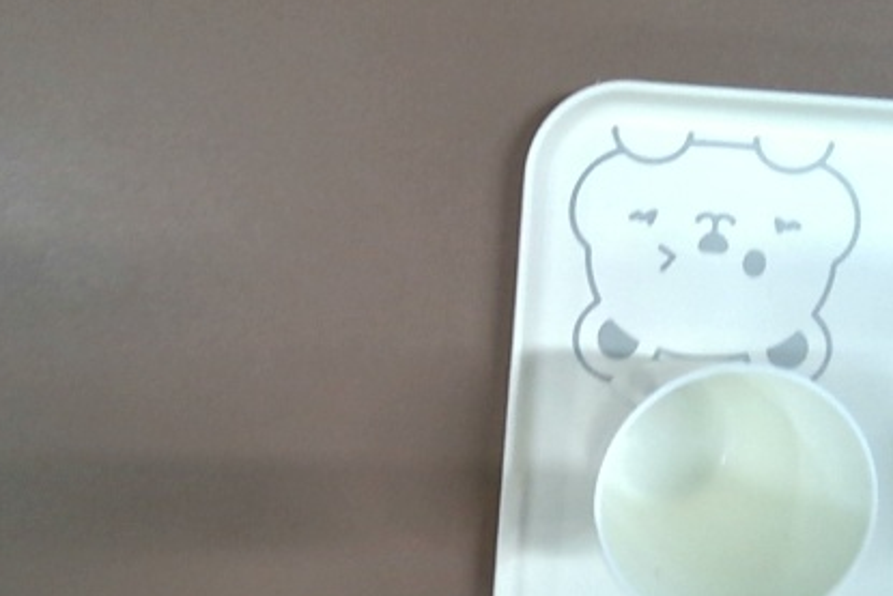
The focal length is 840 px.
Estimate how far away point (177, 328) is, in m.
0.30
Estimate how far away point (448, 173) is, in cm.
29.6
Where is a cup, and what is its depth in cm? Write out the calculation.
Location: (736, 483)
Opposite edges: (594, 498), (874, 498)
Span in pixels = 874 − 594 = 280 px
Actual span ≈ 9.4 cm
Depth = focal length × actual span ÷ span in pixels = 840 × 9.4 ÷ 280 = 28.2 cm
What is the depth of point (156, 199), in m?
0.30
